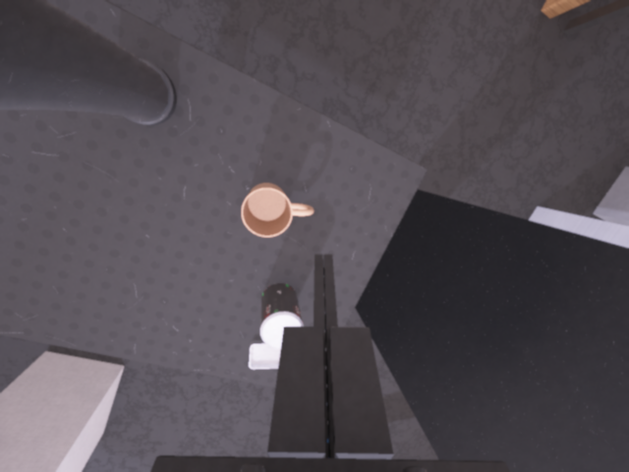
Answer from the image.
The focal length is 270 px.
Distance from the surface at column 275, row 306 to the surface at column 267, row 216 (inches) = 6.4
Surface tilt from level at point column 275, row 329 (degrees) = 0
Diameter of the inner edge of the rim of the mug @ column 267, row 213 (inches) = 2.9
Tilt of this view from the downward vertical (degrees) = 21
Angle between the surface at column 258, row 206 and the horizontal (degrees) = 0
